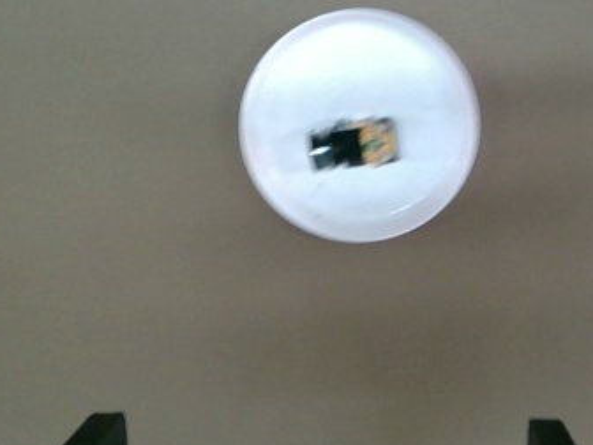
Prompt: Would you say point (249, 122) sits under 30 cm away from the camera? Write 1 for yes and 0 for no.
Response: 0

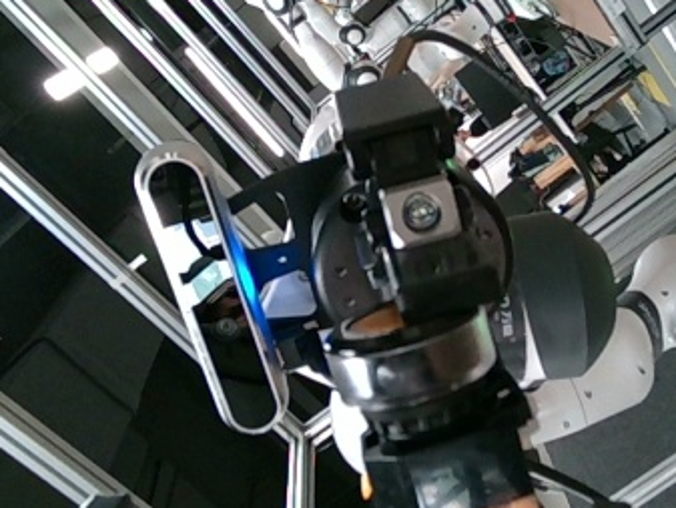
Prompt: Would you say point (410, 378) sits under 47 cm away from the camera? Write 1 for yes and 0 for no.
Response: 1

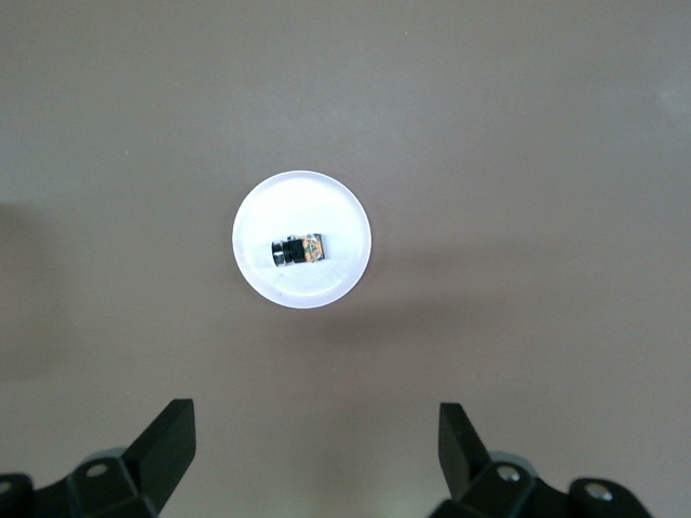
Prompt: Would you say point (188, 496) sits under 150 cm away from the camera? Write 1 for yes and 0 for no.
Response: 1

